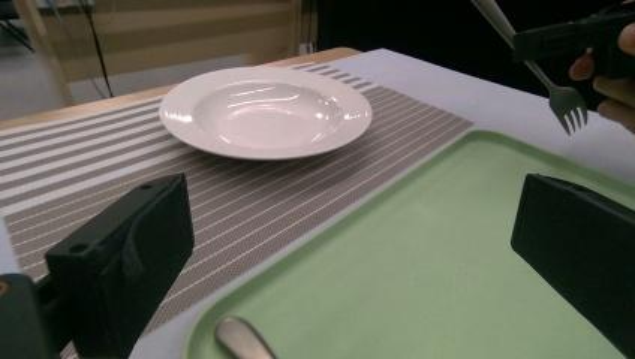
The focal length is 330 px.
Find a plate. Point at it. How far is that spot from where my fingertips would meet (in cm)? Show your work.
Where the fingertips would meet: pixel (346, 185), depth ≈ 11.2 cm
Plate: pixel (246, 112), depth ≈ 37.5 cm
Ahead = object depth − fingertip depth = 37.5 − 11.2 = 26.3 cm
Right of the fingertips ≈ -9.2 cm
Down from the fingertips ≈ -7.9 cm
Straight-line distance = √(ahead² + right² + down²) = √(26.3² + (-9.2)² + (-7.9)²) = 29.0 cm
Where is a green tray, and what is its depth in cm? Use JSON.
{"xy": [409, 284], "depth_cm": 21.0}
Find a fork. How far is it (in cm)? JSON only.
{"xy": [568, 105], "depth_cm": 28.6}
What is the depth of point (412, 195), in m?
0.283
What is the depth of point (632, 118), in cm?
28.4
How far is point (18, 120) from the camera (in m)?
0.382
